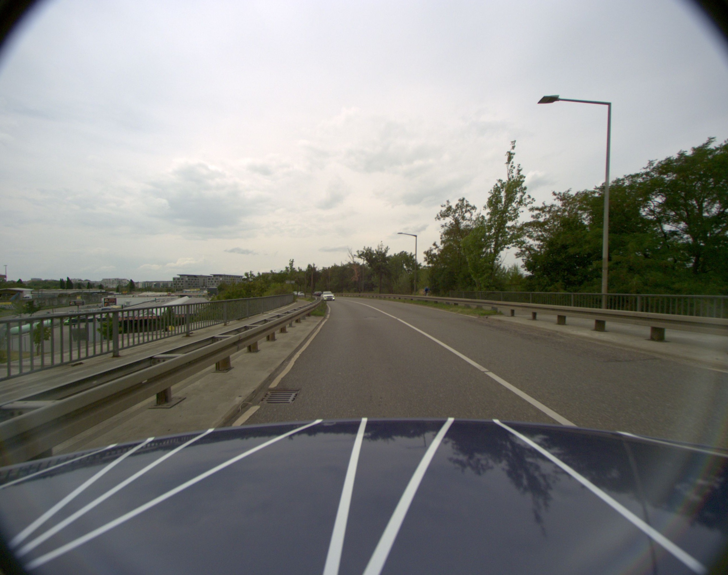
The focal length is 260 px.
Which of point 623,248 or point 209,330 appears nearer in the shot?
point 209,330

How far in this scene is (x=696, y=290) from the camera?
8.16 m

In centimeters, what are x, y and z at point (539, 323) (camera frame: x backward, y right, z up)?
(-913, 620, -120)

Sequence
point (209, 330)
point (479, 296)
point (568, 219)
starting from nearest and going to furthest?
point (209, 330), point (568, 219), point (479, 296)

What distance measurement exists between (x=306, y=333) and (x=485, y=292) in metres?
14.7

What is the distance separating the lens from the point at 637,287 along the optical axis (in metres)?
8.96

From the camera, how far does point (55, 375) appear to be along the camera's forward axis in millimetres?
4295

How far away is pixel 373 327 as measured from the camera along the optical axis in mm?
10088

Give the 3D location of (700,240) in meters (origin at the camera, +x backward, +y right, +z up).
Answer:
(-11.37, 14.89, 2.22)

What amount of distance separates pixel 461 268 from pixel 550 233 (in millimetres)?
8781

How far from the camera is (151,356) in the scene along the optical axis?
236 inches

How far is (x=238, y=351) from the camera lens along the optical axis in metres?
4.59

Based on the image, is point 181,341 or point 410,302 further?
point 410,302

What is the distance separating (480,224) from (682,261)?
11.9 m

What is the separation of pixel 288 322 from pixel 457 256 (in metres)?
19.2

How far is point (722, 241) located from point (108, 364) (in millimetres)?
20823

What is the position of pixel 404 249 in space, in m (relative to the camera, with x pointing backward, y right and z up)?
(-70.34, 10.59, 11.24)

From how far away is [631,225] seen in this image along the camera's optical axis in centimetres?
1429

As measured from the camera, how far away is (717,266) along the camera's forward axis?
10.4 m

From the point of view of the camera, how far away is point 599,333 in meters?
7.00

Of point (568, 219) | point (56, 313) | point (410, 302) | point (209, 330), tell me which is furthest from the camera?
point (56, 313)

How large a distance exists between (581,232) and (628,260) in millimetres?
4401

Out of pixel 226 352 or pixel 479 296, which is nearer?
pixel 226 352
